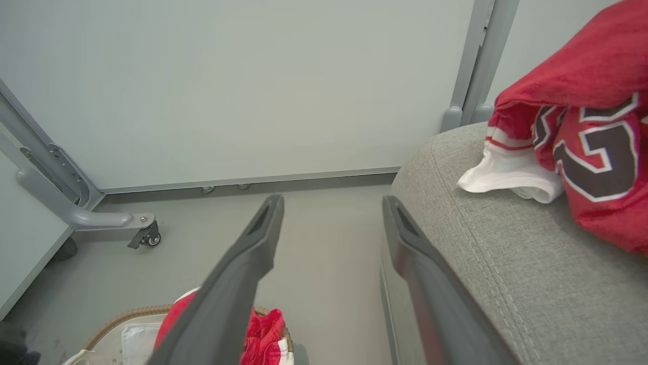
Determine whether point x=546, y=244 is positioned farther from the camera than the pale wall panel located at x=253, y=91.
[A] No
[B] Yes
[A] No
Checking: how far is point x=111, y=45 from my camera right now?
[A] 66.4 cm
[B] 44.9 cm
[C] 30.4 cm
[B] 44.9 cm
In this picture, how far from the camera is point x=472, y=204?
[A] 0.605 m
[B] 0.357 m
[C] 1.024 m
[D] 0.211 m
[D] 0.211 m
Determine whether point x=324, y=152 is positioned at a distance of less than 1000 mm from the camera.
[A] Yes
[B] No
[A] Yes
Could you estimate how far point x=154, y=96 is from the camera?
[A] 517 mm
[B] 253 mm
[A] 517 mm
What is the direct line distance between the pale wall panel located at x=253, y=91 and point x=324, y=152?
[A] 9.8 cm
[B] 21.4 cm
[B] 21.4 cm
